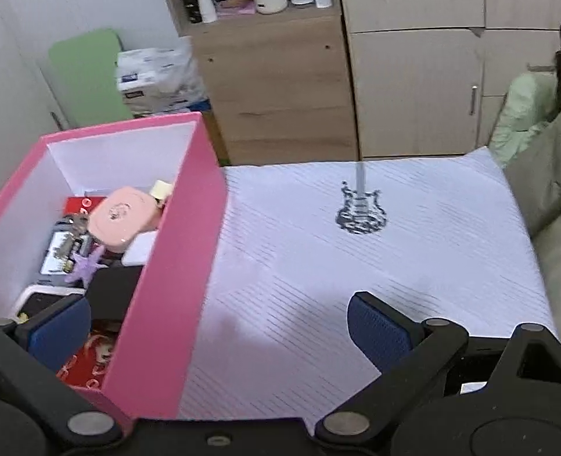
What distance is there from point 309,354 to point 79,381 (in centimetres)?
19.2

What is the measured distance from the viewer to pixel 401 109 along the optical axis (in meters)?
1.202

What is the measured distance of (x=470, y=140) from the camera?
123.6cm

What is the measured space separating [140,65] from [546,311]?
141.8cm

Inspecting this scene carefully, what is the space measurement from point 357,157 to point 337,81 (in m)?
0.290

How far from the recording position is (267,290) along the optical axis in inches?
14.67

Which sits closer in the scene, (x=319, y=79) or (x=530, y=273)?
(x=530, y=273)

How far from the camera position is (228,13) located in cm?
116.6

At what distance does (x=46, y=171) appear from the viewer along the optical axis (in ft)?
1.466

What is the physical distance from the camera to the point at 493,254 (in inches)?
14.29

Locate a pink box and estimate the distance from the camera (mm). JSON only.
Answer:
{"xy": [166, 293], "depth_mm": 301}

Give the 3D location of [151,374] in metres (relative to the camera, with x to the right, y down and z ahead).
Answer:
(-0.085, 0.101, 0.272)

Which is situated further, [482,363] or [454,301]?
[454,301]

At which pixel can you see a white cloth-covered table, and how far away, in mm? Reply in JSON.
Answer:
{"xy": [340, 264], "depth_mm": 385}

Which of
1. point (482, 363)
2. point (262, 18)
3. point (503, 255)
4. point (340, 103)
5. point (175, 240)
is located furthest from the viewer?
point (340, 103)

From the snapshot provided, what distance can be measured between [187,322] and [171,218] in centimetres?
8.6

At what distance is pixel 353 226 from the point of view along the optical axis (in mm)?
412

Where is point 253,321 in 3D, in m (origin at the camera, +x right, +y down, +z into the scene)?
(-0.021, 0.078, 0.353)

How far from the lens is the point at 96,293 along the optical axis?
0.346m
